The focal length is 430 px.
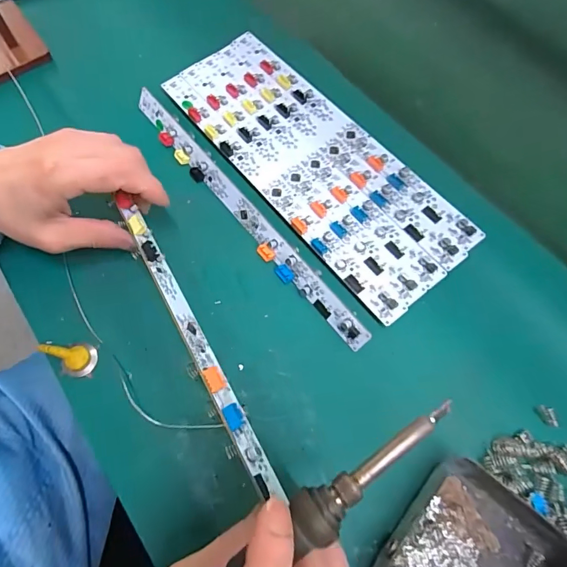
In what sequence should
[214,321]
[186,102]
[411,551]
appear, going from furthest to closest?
[186,102] > [214,321] > [411,551]

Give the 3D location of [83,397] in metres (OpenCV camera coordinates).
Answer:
(-0.139, 0.077, 0.284)

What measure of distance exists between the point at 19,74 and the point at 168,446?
14.77 inches

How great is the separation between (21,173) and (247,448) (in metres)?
0.21

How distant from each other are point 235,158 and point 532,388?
272mm

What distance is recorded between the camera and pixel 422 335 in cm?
31.4

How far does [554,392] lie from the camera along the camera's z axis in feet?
1.00

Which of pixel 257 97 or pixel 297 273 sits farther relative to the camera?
pixel 257 97

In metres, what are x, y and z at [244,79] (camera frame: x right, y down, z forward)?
(-0.038, -0.190, 0.380)

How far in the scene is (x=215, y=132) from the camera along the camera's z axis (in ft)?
1.17

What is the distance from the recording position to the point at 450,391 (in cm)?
30.3

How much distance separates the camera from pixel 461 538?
27.0 centimetres

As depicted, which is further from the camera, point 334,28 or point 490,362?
point 334,28

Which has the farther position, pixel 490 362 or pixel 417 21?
pixel 417 21

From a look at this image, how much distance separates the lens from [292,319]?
1.033 feet

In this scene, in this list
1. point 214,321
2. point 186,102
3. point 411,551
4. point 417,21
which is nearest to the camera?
point 411,551

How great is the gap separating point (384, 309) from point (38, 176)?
24.3 centimetres

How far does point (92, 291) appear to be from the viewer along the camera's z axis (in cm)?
31.5

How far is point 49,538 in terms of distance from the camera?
0.36 meters

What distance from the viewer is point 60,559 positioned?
0.37m

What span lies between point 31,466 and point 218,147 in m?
0.35

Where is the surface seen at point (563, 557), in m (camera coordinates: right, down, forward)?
(0.153, 0.151, 0.265)

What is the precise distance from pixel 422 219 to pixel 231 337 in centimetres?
17.1
